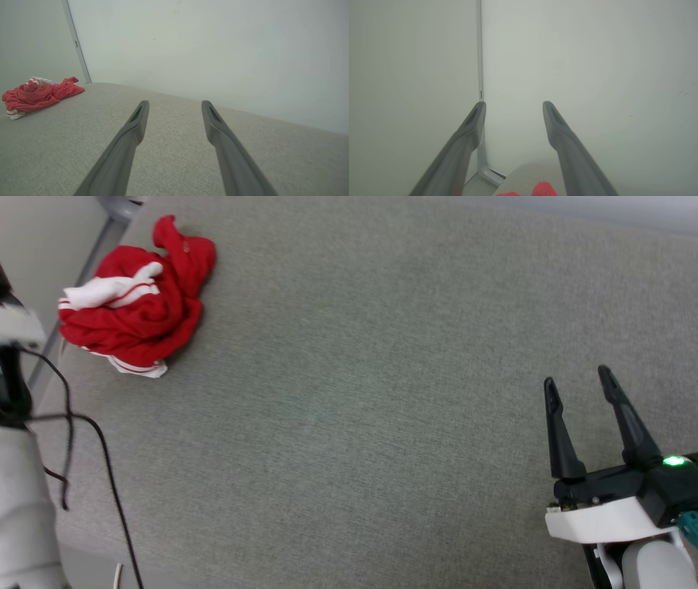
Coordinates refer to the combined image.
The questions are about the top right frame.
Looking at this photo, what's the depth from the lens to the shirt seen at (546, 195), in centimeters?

Somewhere near 29.4 centimeters.

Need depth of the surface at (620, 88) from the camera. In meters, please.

Approximately 0.465 meters.

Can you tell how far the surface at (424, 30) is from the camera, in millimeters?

It's 456 millimeters away.

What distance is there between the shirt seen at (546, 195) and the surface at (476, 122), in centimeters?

Estimated: 28.8 centimeters.

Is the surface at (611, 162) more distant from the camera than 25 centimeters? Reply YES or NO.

YES

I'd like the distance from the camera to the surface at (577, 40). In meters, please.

Somewhere near 0.493 meters.

